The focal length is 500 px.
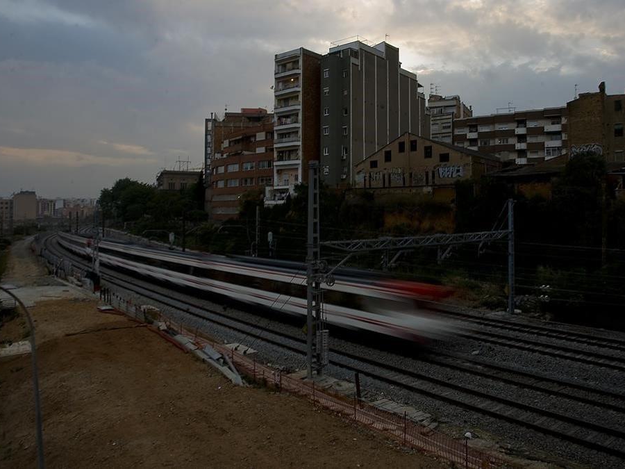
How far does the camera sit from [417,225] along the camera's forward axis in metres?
37.0

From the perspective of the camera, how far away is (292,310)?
20960 mm

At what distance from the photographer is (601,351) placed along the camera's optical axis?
1649 cm

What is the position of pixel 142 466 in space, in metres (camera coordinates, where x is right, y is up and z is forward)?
(-3.37, -4.63, 10.26)

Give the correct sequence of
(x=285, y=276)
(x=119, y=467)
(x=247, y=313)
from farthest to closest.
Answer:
1. (x=247, y=313)
2. (x=285, y=276)
3. (x=119, y=467)

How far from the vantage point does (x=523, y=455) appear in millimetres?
9625

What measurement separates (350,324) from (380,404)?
5.36 meters

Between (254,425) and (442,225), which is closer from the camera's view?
(254,425)

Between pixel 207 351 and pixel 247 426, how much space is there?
19.8 feet

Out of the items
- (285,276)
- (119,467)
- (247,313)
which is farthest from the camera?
(247,313)

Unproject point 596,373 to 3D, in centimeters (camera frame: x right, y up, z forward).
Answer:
(847, -414, 1426)

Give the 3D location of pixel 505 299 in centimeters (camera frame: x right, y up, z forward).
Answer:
(1004, -340, 2528)

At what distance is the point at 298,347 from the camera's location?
18569mm

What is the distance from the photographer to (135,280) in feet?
136

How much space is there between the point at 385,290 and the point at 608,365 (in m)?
7.25

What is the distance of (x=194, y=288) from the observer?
30873 mm

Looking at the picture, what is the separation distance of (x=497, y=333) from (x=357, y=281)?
6.45m

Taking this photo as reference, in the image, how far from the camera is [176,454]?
10.6 metres

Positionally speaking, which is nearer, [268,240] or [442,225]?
[442,225]

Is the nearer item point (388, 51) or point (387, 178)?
point (387, 178)

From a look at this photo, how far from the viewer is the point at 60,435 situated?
13.0 metres

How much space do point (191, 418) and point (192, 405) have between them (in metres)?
0.89

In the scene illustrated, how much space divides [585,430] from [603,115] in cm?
3051
